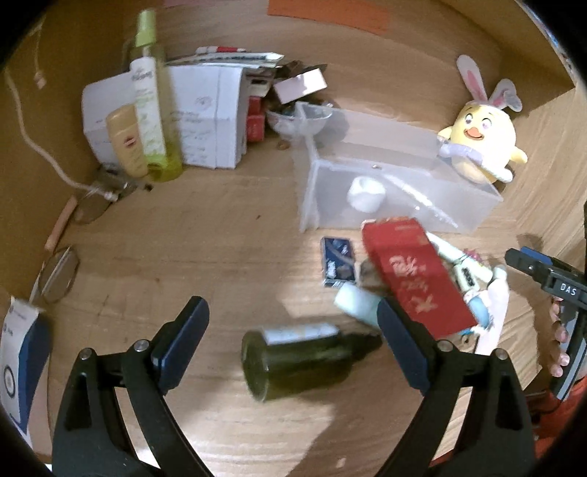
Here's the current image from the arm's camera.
[INFO] point (147, 109) depth value: 17.5 centimeters.
[INFO] point (397, 195) z distance from camera: 18.9 centimeters.
[INFO] point (285, 418) z-depth: 10.9 centimeters.
[INFO] point (451, 382) vs point (382, 318) closest: Point (451, 382).
[INFO] point-to-point distance point (147, 109)–point (365, 308): 28.5 centimeters.
[INFO] point (365, 308) depth from viewpoint: 15.5 centimeters.
[INFO] point (285, 418) to point (382, 318) dist: 9.1 centimeters.
[INFO] distance from point (451, 382) to point (104, 254): 27.2 centimeters.
